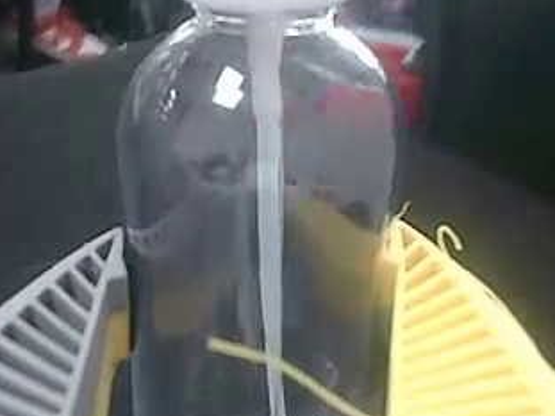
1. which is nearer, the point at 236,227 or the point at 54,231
The point at 236,227
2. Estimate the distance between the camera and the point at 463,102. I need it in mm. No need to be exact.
751 mm
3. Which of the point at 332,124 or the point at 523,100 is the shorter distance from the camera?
The point at 332,124
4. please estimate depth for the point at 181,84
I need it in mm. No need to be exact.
104 mm
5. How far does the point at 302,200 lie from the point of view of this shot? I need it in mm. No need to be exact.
104 mm
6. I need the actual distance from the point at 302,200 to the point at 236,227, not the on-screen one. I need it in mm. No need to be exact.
9 mm
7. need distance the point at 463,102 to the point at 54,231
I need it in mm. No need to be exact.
489 mm
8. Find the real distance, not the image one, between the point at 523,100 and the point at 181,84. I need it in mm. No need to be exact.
610 mm
